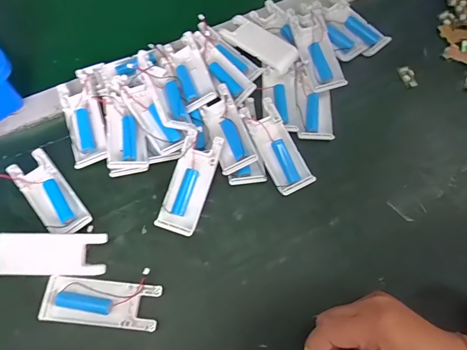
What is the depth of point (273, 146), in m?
0.368
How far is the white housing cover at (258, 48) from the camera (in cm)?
43.3
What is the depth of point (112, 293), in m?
0.314
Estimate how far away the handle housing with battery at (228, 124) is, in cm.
37.4
